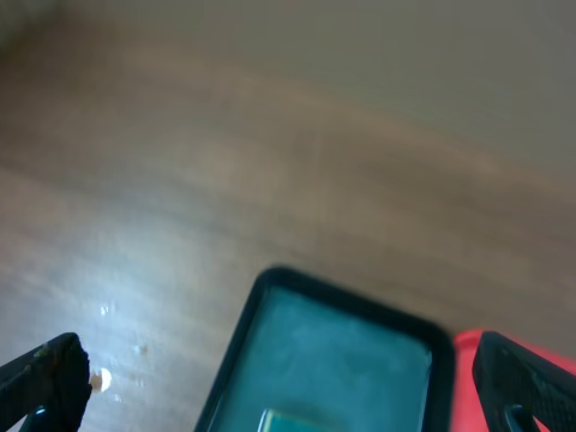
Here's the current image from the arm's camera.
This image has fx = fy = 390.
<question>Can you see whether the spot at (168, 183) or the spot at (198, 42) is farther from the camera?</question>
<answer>The spot at (198, 42).</answer>
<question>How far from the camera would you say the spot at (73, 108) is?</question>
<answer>46.9 centimetres.</answer>
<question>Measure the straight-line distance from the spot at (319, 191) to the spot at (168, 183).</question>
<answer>17.1 centimetres.</answer>
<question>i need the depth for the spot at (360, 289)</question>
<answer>39.5 centimetres.</answer>
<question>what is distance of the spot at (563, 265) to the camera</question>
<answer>44.2 centimetres.</answer>
